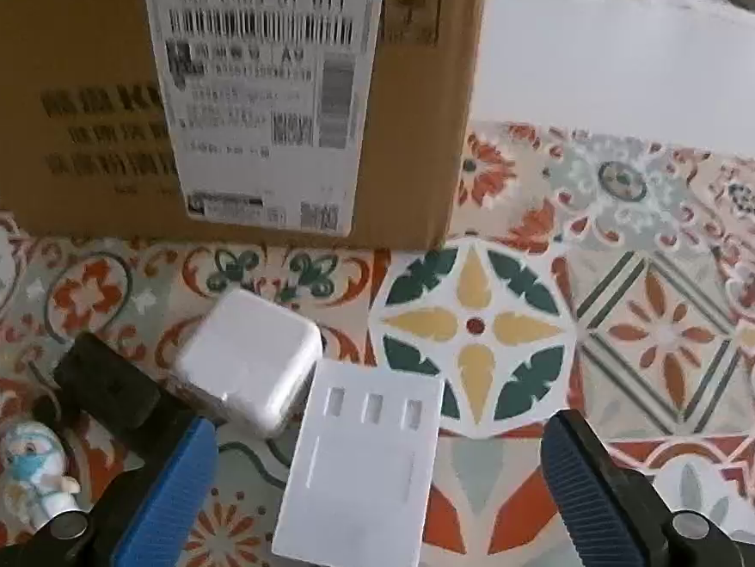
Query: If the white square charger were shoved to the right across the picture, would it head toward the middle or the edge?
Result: the middle
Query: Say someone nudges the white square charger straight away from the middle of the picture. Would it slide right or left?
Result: left
